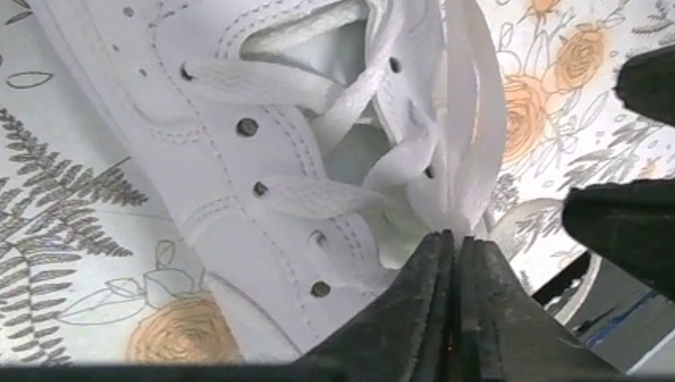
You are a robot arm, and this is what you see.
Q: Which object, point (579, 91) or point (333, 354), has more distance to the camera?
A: point (579, 91)
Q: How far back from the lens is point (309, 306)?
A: approx. 15.0 cm
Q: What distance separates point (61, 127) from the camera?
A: approx. 20.1 cm
